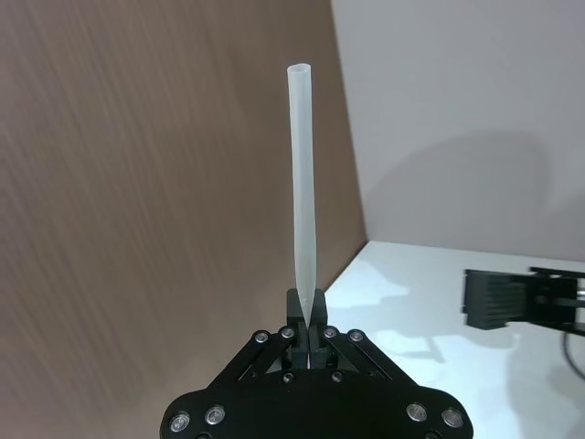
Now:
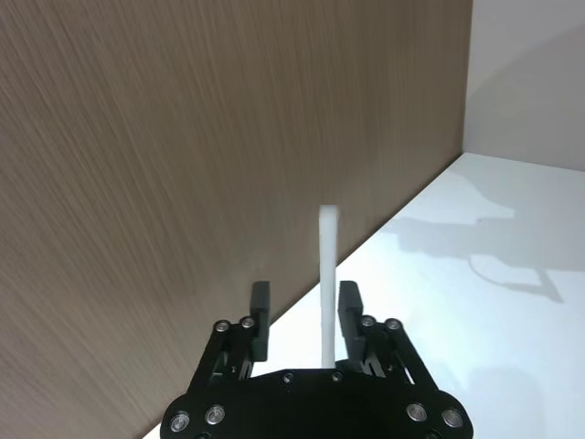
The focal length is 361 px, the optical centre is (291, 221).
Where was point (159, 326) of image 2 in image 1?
[99, 433]
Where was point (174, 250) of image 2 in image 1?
[114, 359]
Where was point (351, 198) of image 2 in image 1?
[272, 293]
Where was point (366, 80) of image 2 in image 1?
[274, 199]
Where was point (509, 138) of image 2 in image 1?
[401, 227]
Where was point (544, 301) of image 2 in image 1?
[431, 363]
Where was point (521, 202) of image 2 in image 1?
[414, 280]
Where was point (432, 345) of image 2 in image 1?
hidden
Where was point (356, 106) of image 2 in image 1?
[267, 219]
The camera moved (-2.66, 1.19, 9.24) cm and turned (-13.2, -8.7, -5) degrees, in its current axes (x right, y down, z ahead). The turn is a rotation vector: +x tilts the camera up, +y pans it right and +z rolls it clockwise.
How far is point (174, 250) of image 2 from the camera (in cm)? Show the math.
In image 1: (114, 359)
Lens distortion: small
Corrected for the turn = (114, 359) rotated by (13.2, 8.7, 5) degrees = (178, 253)
Disparity in x = 178 - 174 = 4 px, too small to triangulate
Depth ≈ 31.2 cm
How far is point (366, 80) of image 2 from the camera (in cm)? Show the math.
In image 1: (274, 199)
Lens distortion: small
Corrected for the turn = (274, 199) rotated by (13.2, 8.7, 5) degrees = (335, 113)
Disparity in y = 113 - 80 = 33 px
Pixels from centre = 113 - 221 = -108 px
Depth = (focal length × move down - pixels from centre × move ahead) / disparity = (361 × 1.19 - (-108) × 9.24) / 33 = (429.59 - (-997.92)) / 33 = 1427.51 / 33 = 43.3 cm
